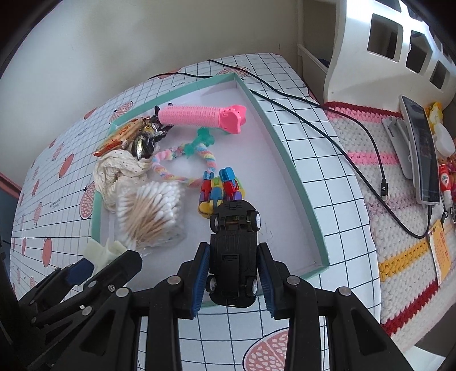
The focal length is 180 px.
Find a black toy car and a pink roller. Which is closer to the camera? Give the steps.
Black toy car: pixel (231, 284), depth ≈ 10.0 cm
Pink roller: pixel (228, 119), depth ≈ 17.0 cm
Comparison: 10.0 < 17.0
Closer to the camera: black toy car
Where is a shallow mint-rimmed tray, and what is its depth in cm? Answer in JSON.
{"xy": [258, 159], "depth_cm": 18.9}
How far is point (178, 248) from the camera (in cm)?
16.5
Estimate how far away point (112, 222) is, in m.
0.191
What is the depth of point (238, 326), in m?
0.130
